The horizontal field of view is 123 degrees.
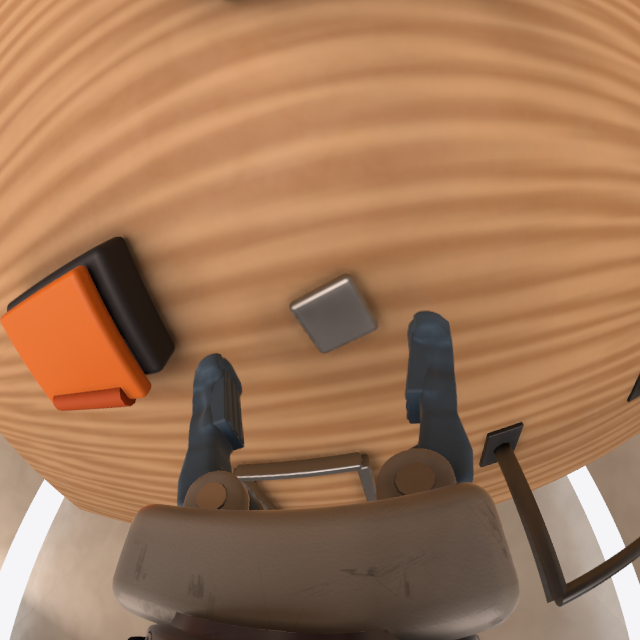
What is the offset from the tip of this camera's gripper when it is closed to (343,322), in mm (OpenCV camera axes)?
(14, -13, 45)

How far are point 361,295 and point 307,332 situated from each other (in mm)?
38

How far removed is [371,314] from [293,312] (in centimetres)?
4.4

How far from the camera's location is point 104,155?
122mm

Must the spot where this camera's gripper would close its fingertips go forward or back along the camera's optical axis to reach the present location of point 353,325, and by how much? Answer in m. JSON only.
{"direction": "forward", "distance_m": 0.046}

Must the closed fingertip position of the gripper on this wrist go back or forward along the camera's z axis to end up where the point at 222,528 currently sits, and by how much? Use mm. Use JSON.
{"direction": "back", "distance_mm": 81}

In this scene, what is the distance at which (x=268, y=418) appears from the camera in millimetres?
220

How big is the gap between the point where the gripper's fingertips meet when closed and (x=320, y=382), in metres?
0.08

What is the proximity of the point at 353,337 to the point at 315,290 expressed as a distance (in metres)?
0.04

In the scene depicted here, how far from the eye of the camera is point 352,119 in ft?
0.39

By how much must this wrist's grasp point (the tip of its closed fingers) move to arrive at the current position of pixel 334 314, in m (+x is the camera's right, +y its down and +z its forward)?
(0.008, -0.017, 0.042)

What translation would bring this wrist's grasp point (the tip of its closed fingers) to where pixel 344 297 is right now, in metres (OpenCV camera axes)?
(0.014, -0.026, 0.037)

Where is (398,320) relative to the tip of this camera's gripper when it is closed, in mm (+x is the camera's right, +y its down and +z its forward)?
(48, -14, 53)

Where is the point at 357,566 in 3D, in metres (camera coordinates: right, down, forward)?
(0.005, 0.036, 0.032)

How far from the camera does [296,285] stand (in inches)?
6.49

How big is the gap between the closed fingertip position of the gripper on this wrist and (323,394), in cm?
9.2

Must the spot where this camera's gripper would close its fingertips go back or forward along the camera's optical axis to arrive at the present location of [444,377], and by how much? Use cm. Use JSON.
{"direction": "back", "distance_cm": 3.9}

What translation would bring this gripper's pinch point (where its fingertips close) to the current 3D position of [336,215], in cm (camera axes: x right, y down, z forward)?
(0.9, -6.7, 2.3)

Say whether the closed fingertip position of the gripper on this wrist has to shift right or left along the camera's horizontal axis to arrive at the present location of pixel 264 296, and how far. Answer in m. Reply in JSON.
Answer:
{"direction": "left", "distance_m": 0.031}

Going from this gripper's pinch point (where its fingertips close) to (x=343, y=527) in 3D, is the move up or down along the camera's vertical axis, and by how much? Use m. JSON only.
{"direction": "down", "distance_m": 0.018}
